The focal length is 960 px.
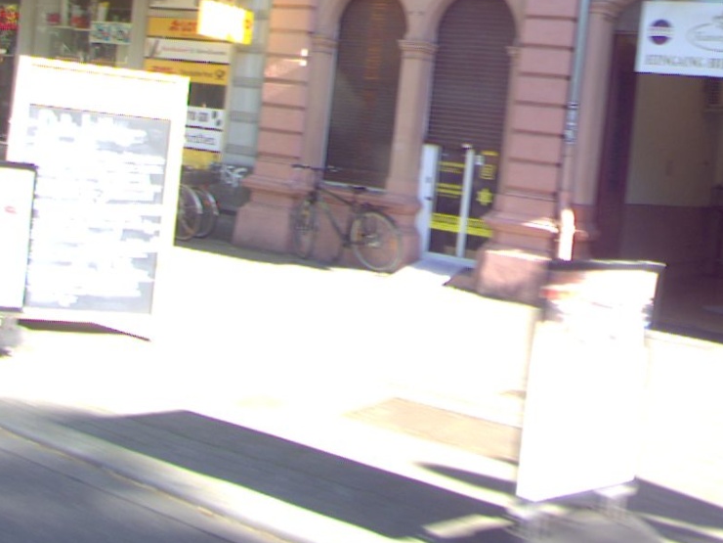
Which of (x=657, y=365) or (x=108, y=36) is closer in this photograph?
(x=657, y=365)

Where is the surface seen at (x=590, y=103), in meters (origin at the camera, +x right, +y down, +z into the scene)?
(2.46, -1.74, 10.07)

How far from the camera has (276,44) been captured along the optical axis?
12.3m

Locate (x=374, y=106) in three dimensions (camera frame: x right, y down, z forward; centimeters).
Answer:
(17, -198, 1200)

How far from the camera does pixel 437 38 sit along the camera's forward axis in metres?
11.4

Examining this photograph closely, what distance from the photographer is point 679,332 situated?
9.38 m

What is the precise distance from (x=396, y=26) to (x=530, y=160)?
8.59 ft

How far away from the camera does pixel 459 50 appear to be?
1121 cm

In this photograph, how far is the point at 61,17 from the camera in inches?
616

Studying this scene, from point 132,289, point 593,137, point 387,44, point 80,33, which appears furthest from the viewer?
point 80,33

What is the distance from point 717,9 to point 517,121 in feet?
7.97

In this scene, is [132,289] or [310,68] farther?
[310,68]

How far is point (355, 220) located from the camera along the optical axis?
11.6 meters

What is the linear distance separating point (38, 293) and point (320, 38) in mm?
5988

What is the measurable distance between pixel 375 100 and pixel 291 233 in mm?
1900

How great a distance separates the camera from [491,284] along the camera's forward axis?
1049 cm

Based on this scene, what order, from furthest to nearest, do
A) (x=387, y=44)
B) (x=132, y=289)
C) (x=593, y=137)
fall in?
(x=387, y=44)
(x=593, y=137)
(x=132, y=289)

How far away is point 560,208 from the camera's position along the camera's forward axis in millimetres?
10250

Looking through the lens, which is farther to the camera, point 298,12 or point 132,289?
point 298,12

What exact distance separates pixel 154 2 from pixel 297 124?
3.21 metres

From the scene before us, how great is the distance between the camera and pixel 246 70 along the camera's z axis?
504 inches

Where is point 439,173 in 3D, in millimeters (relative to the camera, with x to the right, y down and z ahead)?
(934, -1122, 11494)

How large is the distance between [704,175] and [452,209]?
5.81 m
